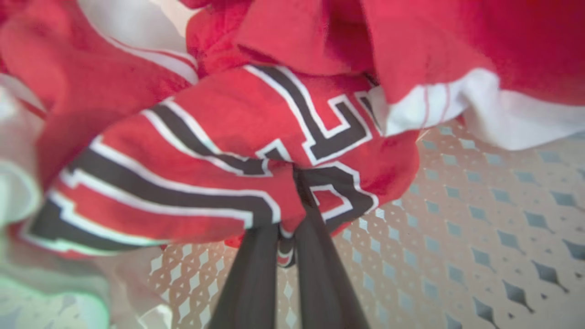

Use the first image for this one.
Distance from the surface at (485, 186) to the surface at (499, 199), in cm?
0.8
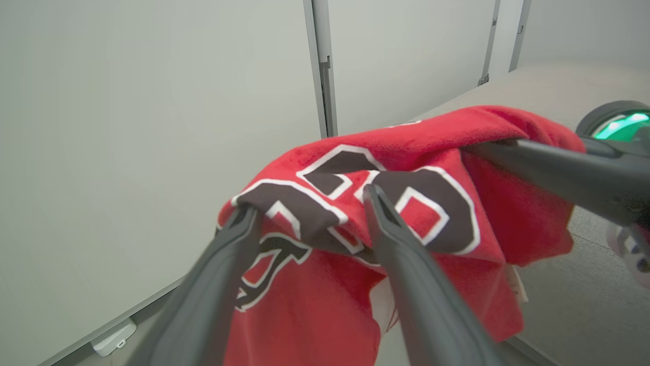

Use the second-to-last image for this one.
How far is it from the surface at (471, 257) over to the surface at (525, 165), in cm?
4.3
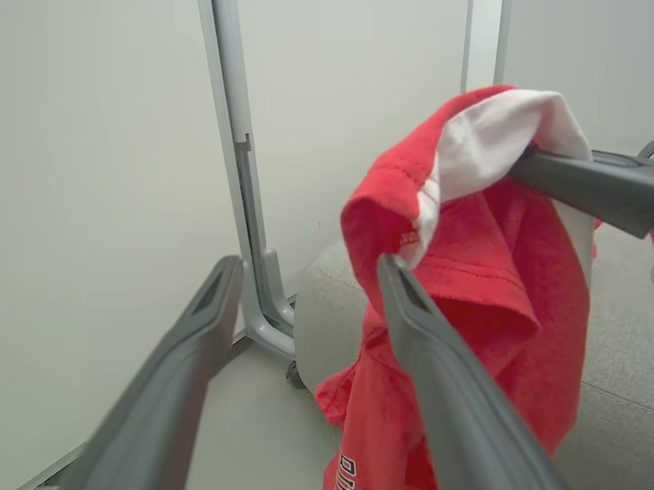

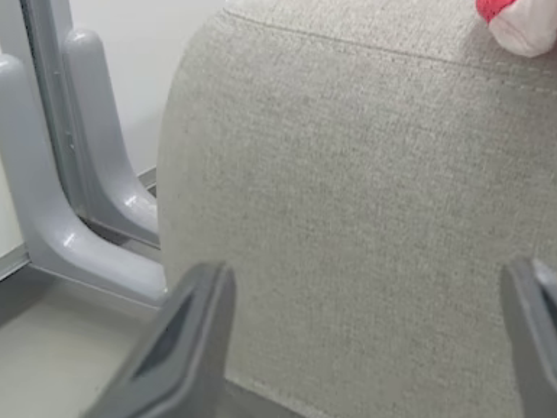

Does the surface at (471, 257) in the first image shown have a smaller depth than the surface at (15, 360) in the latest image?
Yep
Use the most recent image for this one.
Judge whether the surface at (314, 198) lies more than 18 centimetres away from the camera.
Yep
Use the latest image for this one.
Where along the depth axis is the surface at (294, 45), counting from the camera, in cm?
34.8
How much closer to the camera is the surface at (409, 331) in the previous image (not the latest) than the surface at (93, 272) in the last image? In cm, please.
56.0
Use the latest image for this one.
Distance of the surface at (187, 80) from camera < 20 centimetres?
Nope
